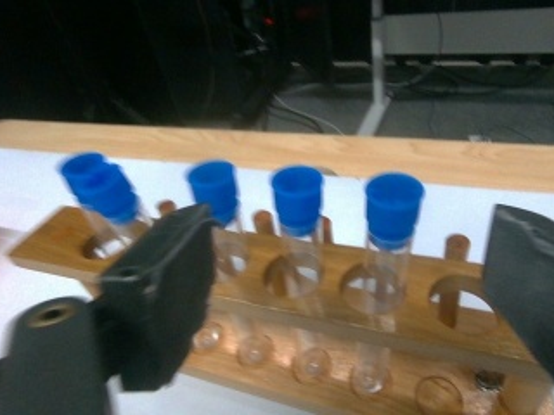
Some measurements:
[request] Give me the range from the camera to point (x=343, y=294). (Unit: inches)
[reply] 5.1 inches
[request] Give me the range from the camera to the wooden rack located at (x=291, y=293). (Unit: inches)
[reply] 5.3 inches
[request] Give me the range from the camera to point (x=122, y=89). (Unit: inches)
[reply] 61.0 inches
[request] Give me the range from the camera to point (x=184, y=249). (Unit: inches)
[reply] 3.0 inches
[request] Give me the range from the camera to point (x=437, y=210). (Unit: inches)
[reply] 10.6 inches
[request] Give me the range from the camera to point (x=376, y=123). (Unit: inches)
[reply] 60.2 inches
